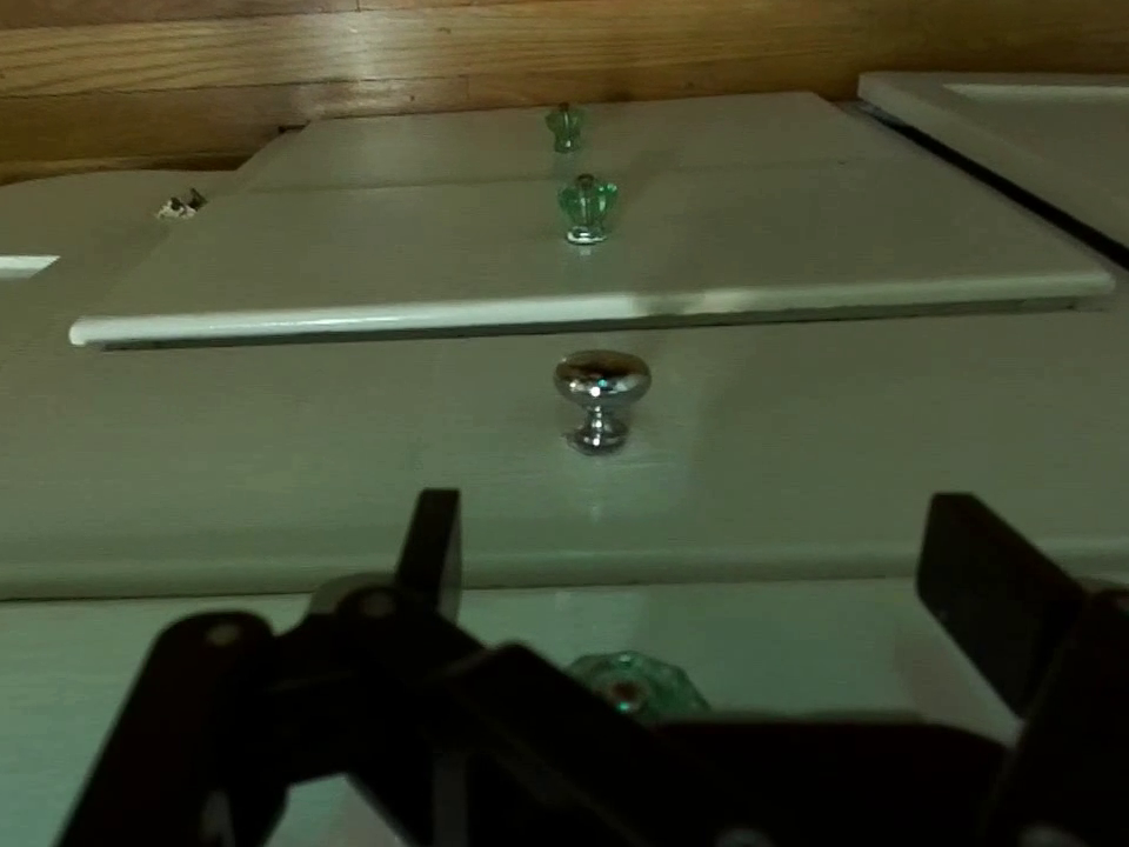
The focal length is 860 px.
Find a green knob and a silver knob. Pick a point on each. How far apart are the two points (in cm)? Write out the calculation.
Green knob: pixel (588, 198), depth: about 42.1 cm
Silver knob: pixel (603, 378), depth: about 26.7 cm
Offset in the image plane: about 9.7 cm
Depth offset = 42.1 - 26.7 = 15.4 cm
Straight-line distance = sqrt(offset in the image plane^2 + depth offset^2) = sqrt(9.7^2 + 15.4^2) = 18.2 cm
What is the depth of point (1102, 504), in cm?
24.1
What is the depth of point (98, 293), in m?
0.448
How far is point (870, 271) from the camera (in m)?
0.379
